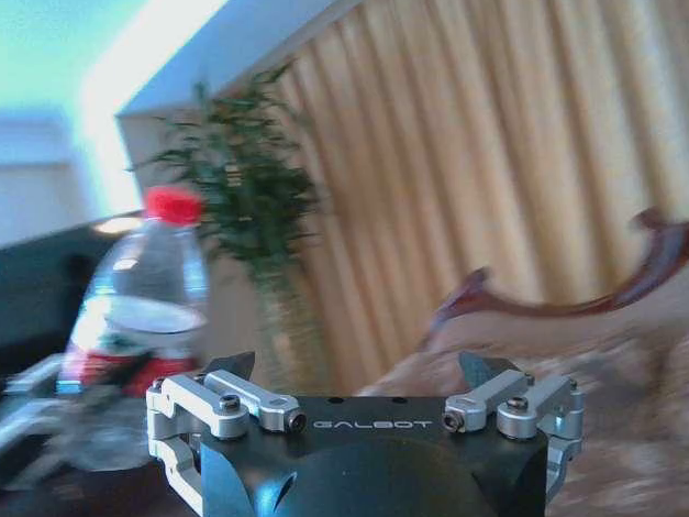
depth to the spot at (x=314, y=278) - 288 cm.
distance from camera to the spot at (x=541, y=110) - 192 cm.
distance the spot at (x=79, y=245) to the spot at (x=287, y=33) - 157 cm.
the spot at (x=497, y=191)/the spot at (x=377, y=298) closer to camera - The spot at (x=497, y=191).
the spot at (x=479, y=248) distance from the spot at (x=377, y=298) - 70 cm.
